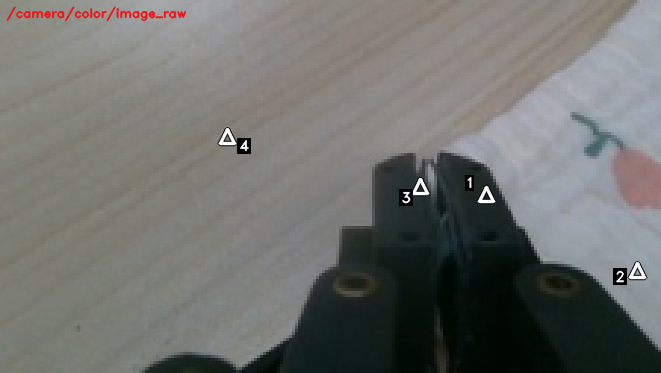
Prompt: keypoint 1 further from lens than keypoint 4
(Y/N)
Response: N

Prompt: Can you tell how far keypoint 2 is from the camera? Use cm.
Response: About 11.0 centimeters.

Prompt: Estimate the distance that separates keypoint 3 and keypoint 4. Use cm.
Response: Best guess: 5.5 centimeters.

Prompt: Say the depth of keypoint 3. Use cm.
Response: About 9.3 centimeters from the camera.

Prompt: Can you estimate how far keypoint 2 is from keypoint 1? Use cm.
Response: They're about 5.0 centimeters apart.

